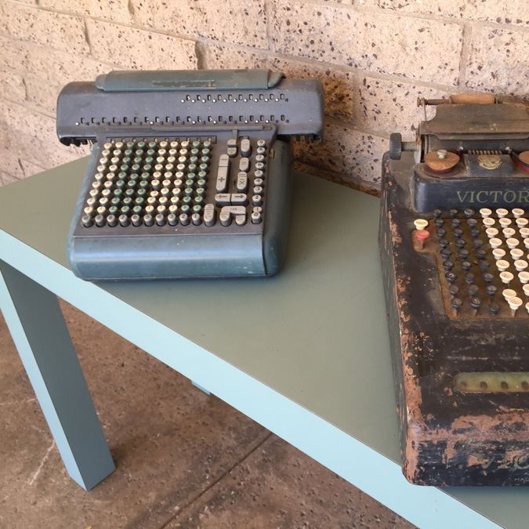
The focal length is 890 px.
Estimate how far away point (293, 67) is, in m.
1.452
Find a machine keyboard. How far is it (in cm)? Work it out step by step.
Pixel: (176, 184)
Edge pixels: (88, 190), (264, 178)
Span in pixels = sqrt((264 - 88)^2 + (190 - 178)^2) = 176 px
True span: about 23.4 cm
Distance = focal length * true span / span in pixels = 890 * 23.4 / 176 = 118.3 cm
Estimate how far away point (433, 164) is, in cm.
109.8
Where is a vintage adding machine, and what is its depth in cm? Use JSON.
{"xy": [512, 314], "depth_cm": 96.5}
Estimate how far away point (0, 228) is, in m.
1.315
